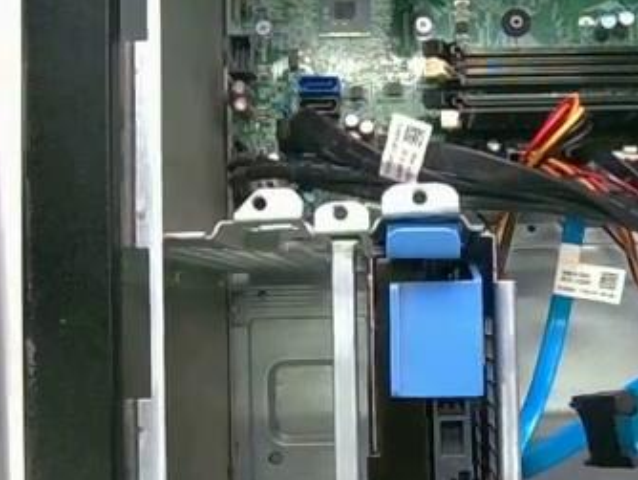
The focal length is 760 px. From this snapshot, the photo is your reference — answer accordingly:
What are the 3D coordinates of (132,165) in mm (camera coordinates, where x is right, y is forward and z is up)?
(-39, 170, 16)

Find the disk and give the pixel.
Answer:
(459,475)

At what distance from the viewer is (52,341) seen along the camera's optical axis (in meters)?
0.163

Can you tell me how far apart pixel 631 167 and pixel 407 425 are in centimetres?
13.8

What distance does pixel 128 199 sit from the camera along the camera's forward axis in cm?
16.9

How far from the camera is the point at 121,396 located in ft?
0.536

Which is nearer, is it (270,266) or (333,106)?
(270,266)

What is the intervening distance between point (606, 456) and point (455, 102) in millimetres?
155

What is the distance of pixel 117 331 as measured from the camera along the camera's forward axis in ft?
0.536

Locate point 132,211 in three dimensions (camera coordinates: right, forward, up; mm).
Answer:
(-39, 169, 6)

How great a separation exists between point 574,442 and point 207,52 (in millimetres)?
189

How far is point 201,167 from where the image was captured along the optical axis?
27.2 cm

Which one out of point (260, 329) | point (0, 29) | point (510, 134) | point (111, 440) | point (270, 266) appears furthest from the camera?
point (0, 29)

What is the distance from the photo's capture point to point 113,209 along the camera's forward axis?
16.5 cm

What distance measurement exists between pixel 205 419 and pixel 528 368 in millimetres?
136

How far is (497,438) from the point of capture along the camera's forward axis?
0.176m

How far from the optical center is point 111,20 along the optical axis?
168 millimetres

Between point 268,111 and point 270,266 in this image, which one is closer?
point 270,266
